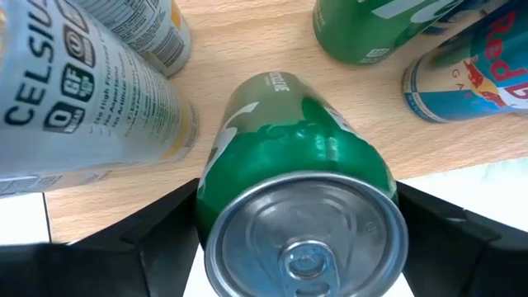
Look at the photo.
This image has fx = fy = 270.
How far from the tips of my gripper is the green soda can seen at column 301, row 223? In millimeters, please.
36 millimetres
